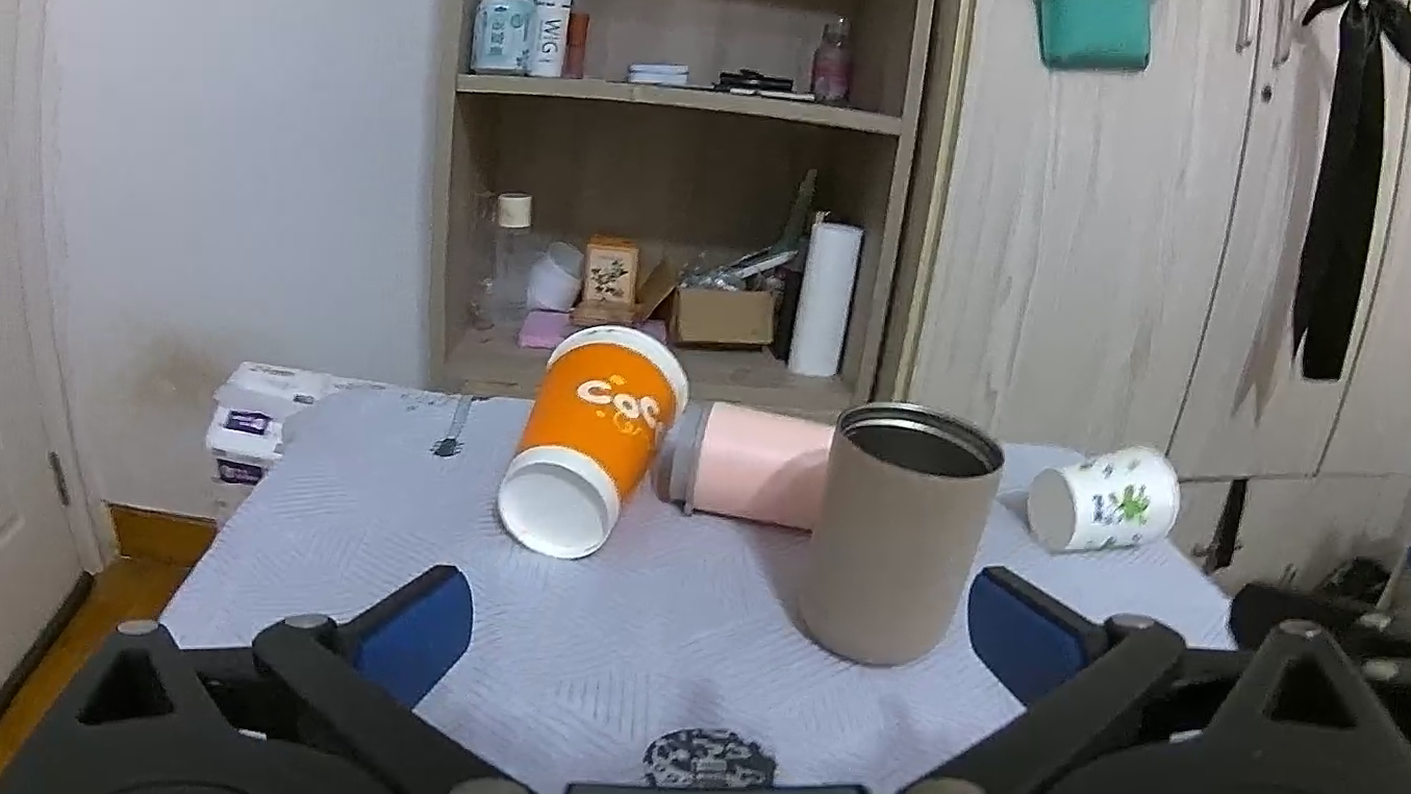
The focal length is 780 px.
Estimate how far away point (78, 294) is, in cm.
108.7
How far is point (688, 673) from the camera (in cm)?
33.3
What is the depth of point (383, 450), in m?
0.47
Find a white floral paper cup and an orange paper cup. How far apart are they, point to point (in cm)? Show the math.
White floral paper cup: at (1107, 499), depth ≈ 44.2 cm
Orange paper cup: at (594, 442), depth ≈ 39.8 cm
Offset across the image ≈ 31.2 cm
Depth offset = 44.2 − 39.8 = 4.4 cm
Straight-line distance = √(offset across the image² + depth offset²) = √(31.2² + 4.4²) = 31.5 cm
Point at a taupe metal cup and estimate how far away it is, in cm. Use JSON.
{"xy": [895, 529], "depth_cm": 31.6}
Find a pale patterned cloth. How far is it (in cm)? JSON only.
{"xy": [369, 521], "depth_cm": 39.9}
